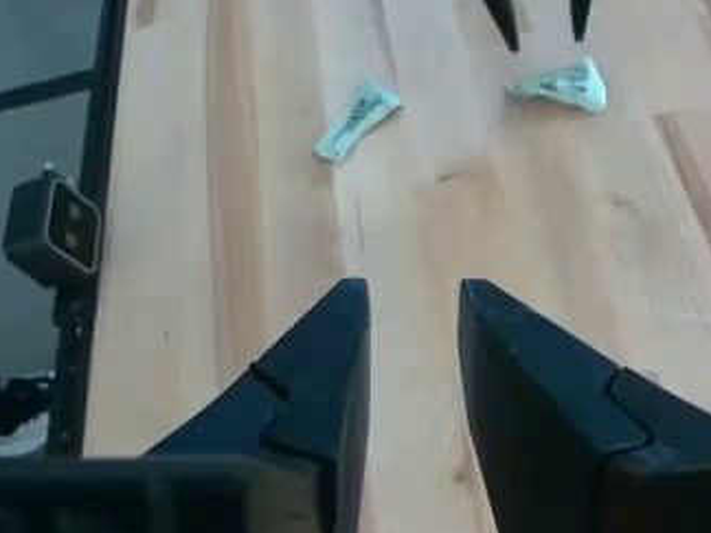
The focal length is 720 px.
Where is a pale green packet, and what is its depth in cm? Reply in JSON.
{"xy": [376, 101], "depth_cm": 42.5}
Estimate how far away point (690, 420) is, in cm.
6.5
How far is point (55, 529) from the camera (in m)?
0.034
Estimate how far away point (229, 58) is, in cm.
47.9
